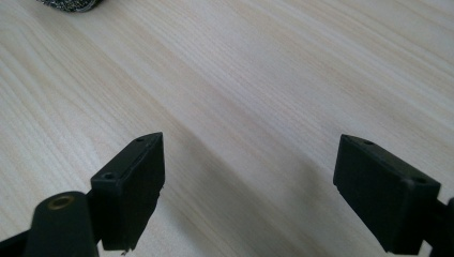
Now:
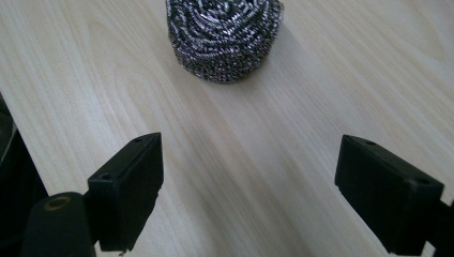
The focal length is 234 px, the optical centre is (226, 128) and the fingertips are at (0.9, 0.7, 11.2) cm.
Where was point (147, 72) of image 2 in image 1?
[14, 20]
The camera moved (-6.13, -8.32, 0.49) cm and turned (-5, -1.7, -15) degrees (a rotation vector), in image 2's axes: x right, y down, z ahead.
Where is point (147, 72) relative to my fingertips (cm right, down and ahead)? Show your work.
In image 1: (14, 20)
Lens distortion: small
Corrected for the turn = (14, 20) rotated by (5, 1.7, 15) degrees = (54, -56)
Parallax in y = -56 - 72 = -128 px
Pixels from centre = -56 - 128 = -184 px
Depth = (focal length * move down - pixels from centre * move ahead) / parallax = (234 * (-8.32) - (-184) * 0.49) / (-128) = (-1946.88 - (-90.16)) / (-128) = -1856.72 / (-128) = 14.5 cm
Right of the camera = (x - centre x) * depth / focal length = (147 - 226) * 14.5 / 234 = -4.9 cm
Down from the camera = (y - centre y) * depth / focal length = (72 - 128) * 14.5 / 234 = -3.5 cm
From the fingertips = (right, down, depth) - fingertips = (-4.9, -3.5, 14.5) - (0.9, 0.7, 11.2) = (-5.8, -4.2, 3.3) cm
Between the fingers? no
